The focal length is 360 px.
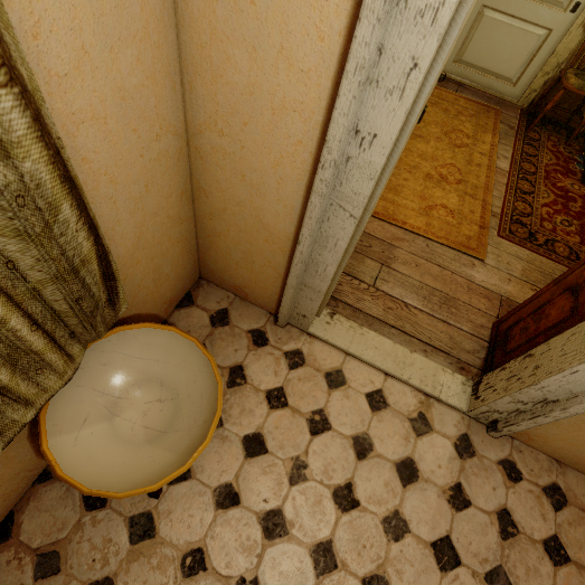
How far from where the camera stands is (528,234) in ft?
10.6

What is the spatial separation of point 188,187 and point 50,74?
89 cm

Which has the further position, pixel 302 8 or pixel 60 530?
pixel 60 530

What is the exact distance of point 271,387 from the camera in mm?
2144

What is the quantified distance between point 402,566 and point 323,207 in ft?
5.82

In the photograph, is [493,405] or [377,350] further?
[377,350]

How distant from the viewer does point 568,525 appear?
2018 mm

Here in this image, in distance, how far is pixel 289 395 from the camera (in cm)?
214

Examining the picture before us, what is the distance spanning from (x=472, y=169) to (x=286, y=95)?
3090 millimetres

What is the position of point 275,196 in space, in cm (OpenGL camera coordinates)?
(-8, 43, -159)

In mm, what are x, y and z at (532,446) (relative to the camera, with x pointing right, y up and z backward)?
(1461, -936, -2211)

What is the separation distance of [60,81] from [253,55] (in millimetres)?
578

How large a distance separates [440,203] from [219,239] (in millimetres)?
2213

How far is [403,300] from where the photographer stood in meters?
2.64

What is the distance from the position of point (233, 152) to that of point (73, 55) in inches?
26.4

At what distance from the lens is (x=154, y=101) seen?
127 centimetres

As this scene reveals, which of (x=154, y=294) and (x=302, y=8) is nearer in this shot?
(x=302, y=8)

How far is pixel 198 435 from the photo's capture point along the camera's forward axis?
4.91 ft

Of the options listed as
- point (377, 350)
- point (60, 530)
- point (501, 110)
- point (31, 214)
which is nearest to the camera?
point (31, 214)

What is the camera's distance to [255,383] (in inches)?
84.3

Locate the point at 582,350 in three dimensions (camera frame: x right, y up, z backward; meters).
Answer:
(1.25, -0.25, -1.56)

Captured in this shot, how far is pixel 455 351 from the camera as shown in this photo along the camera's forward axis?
2486 mm

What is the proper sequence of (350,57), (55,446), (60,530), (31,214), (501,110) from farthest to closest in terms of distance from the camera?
1. (501,110)
2. (60,530)
3. (55,446)
4. (350,57)
5. (31,214)
